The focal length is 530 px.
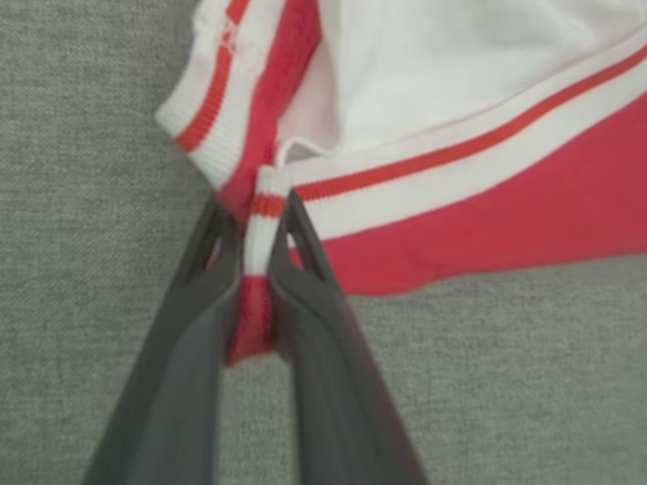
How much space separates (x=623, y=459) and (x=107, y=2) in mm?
190

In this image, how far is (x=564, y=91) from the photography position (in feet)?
0.504

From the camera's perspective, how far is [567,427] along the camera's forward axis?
0.539 ft

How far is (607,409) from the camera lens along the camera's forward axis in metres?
0.169

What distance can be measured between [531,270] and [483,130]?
4.2 centimetres

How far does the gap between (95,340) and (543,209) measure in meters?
0.125

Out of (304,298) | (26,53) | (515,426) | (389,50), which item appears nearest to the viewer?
(304,298)

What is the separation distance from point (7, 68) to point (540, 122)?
0.457 ft

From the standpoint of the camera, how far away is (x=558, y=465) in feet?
0.539

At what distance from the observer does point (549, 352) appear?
6.34 inches

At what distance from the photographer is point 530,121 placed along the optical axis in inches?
5.94

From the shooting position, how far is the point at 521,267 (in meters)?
0.159

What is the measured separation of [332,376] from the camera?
0.233ft

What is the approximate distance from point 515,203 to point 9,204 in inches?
5.18

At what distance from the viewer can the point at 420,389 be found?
148mm

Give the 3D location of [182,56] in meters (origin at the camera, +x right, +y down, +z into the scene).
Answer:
(-0.035, -0.046, 0.125)

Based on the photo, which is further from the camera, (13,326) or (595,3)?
(595,3)

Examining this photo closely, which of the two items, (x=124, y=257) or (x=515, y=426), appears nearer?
(x=124, y=257)

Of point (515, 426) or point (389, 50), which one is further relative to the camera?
point (515, 426)

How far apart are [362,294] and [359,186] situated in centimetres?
2.9

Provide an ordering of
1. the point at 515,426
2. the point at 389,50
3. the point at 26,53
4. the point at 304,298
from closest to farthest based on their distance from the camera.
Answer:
the point at 304,298 < the point at 26,53 < the point at 389,50 < the point at 515,426

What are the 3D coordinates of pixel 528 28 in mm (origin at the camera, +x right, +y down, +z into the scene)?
(55, -58, 145)

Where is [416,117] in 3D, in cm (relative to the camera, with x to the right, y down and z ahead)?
(2.4, -3.3, 14.0)
